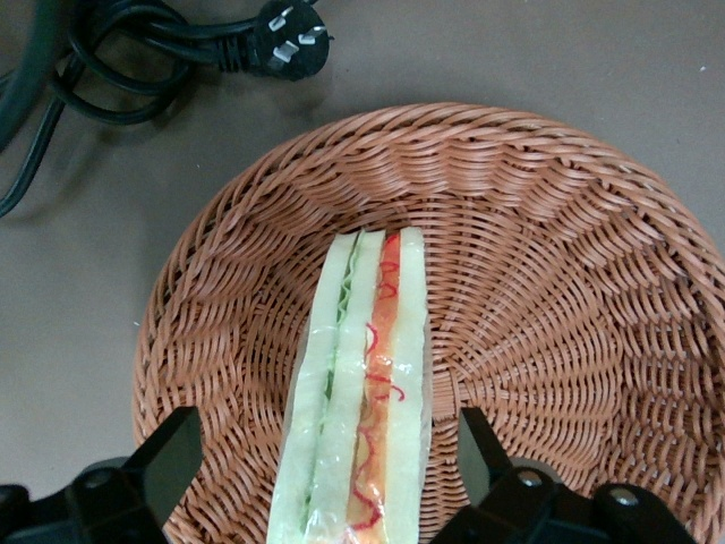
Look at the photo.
Which way should the camera turn, left or right, for the basket @ (545, 282) to still be visible after whatever is at the centre of the current view has left the frame?
=> right
Tapping the basket @ (545, 282) on its left edge sends it which way, toward the centre or away from the centre of the image?
=> away from the centre
If the picture loses rows of pixels from its bottom, does the power plug @ (282, 39) outlast the sandwich @ (364, 384)?
=> yes
